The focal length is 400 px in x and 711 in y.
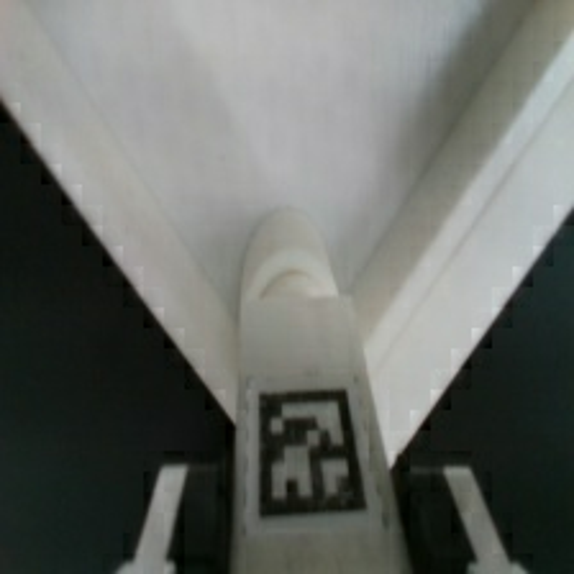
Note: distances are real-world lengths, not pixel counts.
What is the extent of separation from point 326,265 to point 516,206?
0.195ft

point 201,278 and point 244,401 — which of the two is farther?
point 201,278

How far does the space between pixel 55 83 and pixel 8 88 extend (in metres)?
0.016

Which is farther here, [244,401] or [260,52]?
[260,52]

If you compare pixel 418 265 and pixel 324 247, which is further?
pixel 324 247

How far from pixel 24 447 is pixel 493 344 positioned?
0.190 metres

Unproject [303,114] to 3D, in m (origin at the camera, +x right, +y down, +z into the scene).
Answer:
(0.004, -0.033, 0.141)

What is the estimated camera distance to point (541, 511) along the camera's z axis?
0.191 m

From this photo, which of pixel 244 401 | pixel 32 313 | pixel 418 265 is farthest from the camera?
pixel 32 313

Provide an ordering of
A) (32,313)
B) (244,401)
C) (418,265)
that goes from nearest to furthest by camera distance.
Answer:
(244,401)
(418,265)
(32,313)

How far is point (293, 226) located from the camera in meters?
0.138

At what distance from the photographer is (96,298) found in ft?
0.490

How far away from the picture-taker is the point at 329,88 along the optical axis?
0.140 m

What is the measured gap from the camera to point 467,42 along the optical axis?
0.140 meters

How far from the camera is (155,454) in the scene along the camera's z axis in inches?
6.53

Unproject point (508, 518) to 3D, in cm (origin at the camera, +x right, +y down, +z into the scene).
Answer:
(10.2, 6.2, 19.0)

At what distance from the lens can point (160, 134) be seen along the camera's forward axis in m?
0.138

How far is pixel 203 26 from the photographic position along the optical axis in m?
0.132

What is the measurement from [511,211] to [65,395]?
0.533ft

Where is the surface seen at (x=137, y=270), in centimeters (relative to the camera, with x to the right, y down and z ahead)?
(-4.5, -0.2, 12.0)

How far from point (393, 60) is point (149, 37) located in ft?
0.267

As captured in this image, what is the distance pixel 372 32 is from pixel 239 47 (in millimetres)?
45

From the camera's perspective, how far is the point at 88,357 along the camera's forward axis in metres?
0.154
